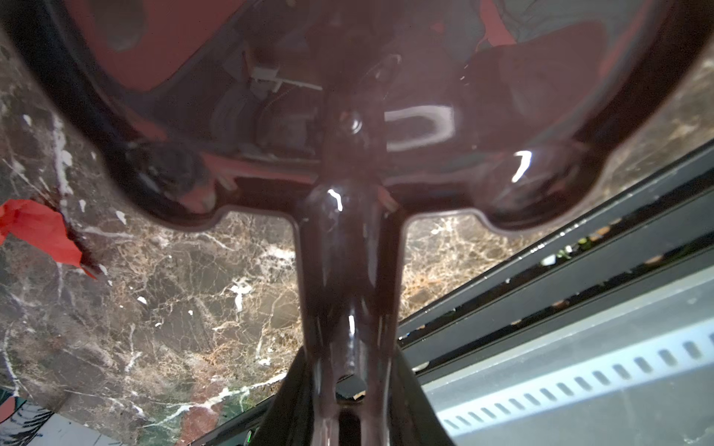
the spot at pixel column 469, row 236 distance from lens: 4.9 inches
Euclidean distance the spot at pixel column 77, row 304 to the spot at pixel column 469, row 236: 11.4 inches
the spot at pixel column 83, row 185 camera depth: 5.5 inches
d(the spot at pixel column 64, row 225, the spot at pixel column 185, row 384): 6.6 inches
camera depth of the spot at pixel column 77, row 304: 7.8 inches
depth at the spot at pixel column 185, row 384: 9.4 inches
